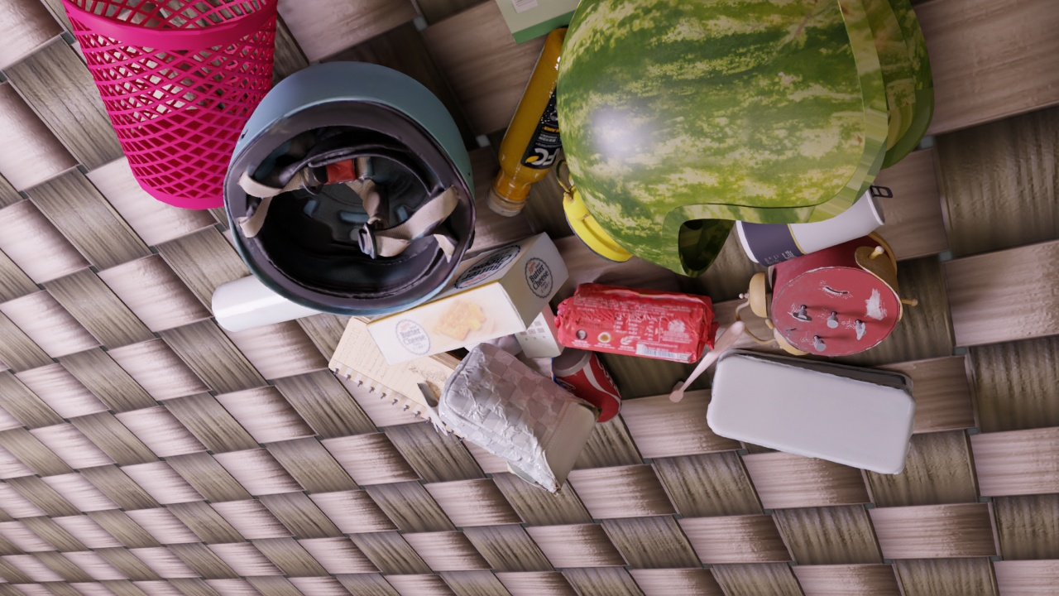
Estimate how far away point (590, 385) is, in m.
0.878
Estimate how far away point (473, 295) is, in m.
0.777
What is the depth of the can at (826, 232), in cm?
67.6
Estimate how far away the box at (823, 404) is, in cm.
81.3
